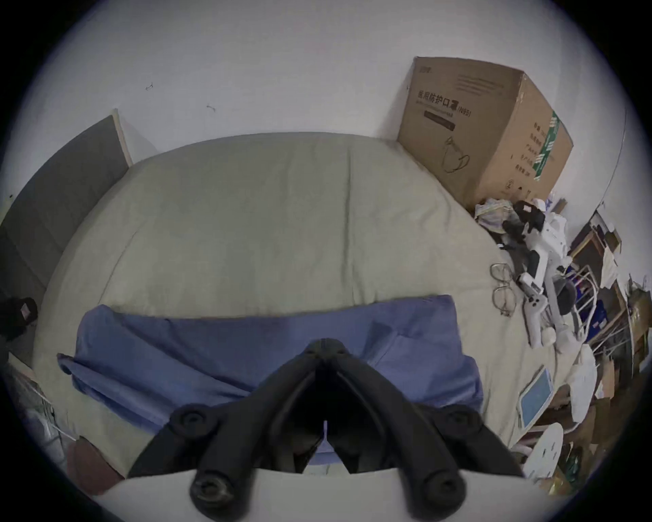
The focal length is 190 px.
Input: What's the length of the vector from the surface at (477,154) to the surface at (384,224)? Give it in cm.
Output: 41.1 cm.
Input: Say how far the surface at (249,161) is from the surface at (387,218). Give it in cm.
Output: 45.3 cm.
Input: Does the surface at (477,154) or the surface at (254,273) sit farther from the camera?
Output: The surface at (477,154).
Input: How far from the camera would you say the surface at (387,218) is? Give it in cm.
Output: 39.4 cm.
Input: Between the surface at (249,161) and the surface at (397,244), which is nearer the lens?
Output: The surface at (397,244).
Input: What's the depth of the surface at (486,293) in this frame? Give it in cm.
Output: 29.7 cm.
